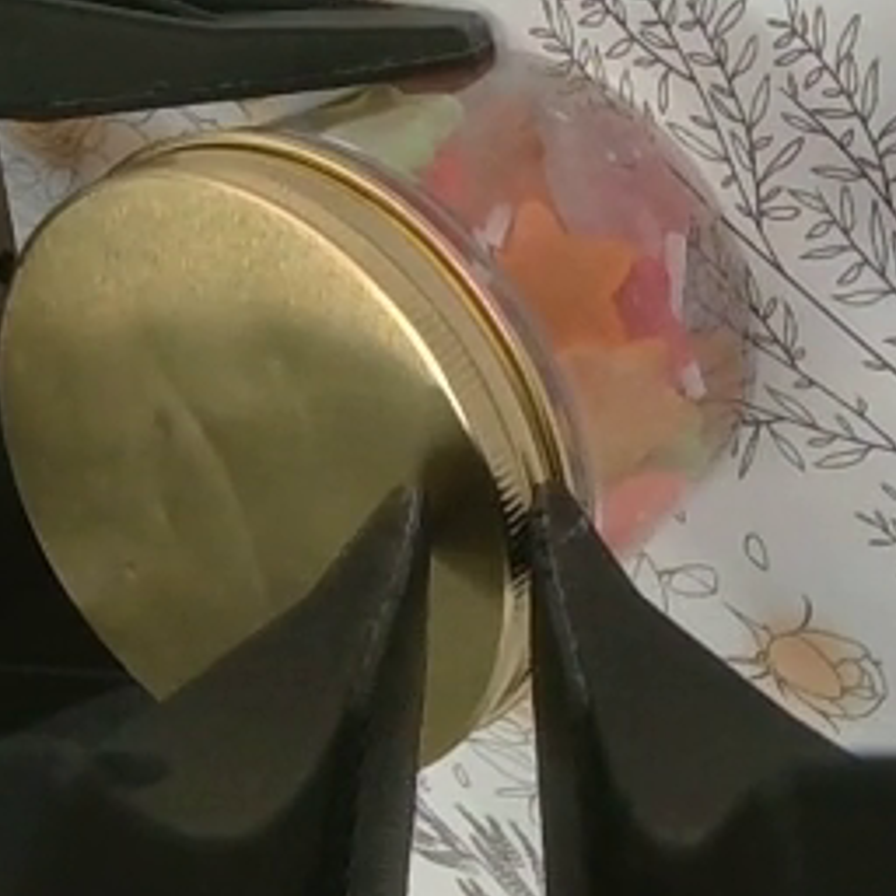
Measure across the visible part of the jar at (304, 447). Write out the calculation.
Real span ≈ 10.1 cm
Opposite edges: (34, 519), (742, 333)
Apparent span = √((742 - 34)² + (519 - 333)²) = 732 px
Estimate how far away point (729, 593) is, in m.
0.220
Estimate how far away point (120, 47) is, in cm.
17.1
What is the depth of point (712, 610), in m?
0.223
